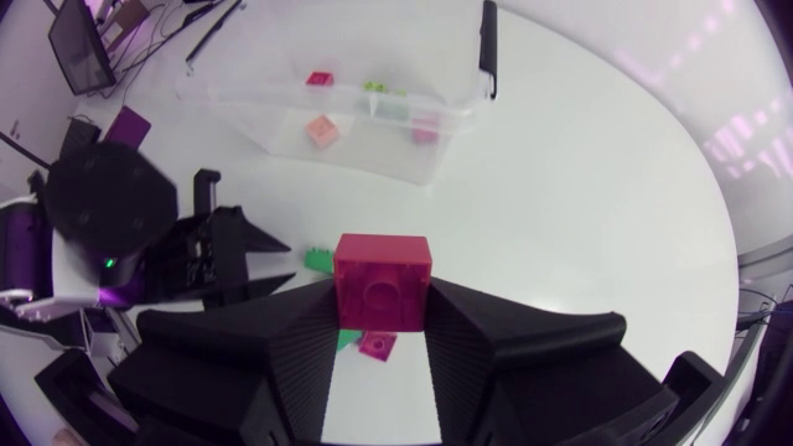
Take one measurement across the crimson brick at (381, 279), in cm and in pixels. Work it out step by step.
Actual size ≈ 3.6 cm
Endpoints: (380, 333), (383, 235)
Apparent size = √((383 − 380)² + (333 − 235)²) = 98 px
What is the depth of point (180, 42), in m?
0.522
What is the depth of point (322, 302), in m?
0.073
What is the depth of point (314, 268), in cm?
28.6
